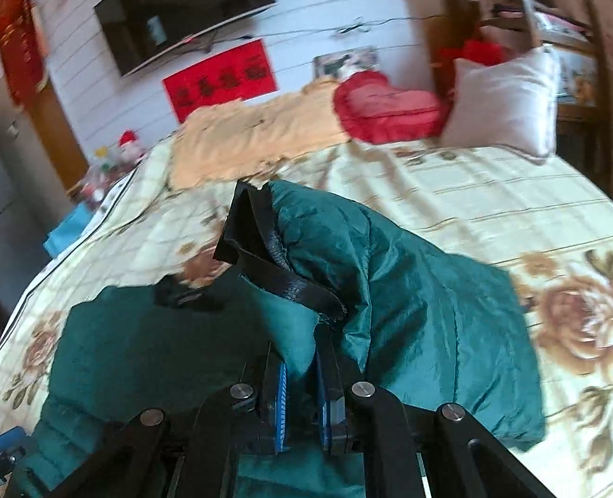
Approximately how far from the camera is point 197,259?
48.7 cm

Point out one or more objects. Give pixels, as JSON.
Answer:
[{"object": "jacket", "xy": [413, 312]}, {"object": "TV", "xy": [183, 1]}]

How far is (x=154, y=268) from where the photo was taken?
0.509 m

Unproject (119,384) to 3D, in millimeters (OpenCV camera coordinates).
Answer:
(-216, 156, 260)

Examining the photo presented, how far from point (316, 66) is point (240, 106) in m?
0.358

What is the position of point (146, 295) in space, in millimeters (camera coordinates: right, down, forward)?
(-242, 69, 388)

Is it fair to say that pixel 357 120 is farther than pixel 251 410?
Yes

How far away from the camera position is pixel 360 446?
6.4cm

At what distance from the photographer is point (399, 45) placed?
91.5 cm

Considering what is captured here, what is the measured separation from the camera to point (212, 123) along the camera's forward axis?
100.3cm

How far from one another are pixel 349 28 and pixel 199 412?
4.103 feet

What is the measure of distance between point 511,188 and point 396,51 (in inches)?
34.34

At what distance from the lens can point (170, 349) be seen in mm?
283

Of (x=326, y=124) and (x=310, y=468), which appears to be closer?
(x=310, y=468)

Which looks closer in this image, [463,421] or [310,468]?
[463,421]

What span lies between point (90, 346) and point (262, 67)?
1.155 meters

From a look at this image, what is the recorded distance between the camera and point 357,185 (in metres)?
0.528

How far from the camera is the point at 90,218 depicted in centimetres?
96.9
